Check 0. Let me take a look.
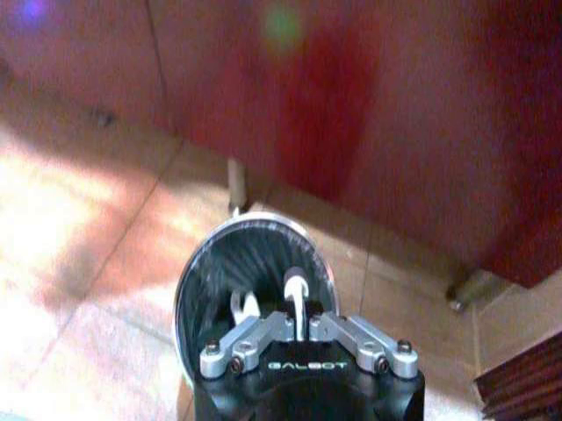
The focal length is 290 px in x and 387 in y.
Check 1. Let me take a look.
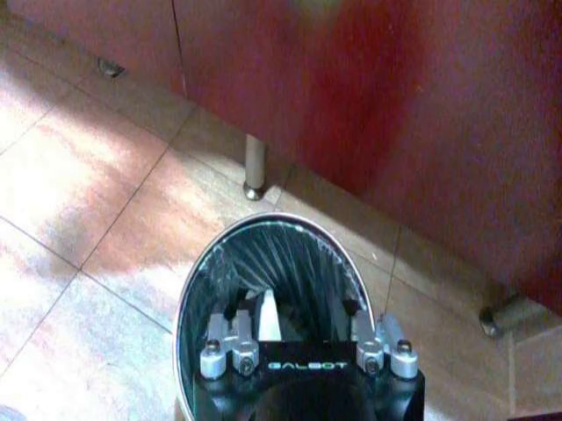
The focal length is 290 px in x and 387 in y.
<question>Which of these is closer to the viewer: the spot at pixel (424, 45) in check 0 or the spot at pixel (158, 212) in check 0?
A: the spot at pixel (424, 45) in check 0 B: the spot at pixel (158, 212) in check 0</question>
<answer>A</answer>
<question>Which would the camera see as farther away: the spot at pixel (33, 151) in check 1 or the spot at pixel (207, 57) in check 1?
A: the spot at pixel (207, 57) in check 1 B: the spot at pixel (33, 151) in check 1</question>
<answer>B</answer>
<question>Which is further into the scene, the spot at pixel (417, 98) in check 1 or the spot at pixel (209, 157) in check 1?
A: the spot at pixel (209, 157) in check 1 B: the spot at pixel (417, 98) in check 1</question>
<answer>A</answer>
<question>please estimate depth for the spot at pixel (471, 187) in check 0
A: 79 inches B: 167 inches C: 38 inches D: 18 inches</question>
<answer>D</answer>
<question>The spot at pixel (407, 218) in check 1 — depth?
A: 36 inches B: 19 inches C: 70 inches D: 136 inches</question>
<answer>B</answer>
